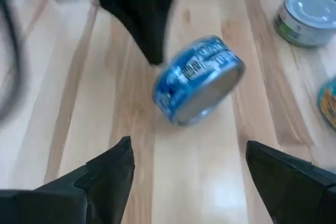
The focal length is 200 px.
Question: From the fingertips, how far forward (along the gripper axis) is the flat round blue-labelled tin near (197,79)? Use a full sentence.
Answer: To be level with the flat round blue-labelled tin near (197,79), the gripper must still advance 5.4 centimetres.

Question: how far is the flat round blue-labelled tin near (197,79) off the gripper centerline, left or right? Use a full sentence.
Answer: Laterally, the flat round blue-labelled tin near (197,79) lies away from the gripper tips by 0.7 centimetres to the right.

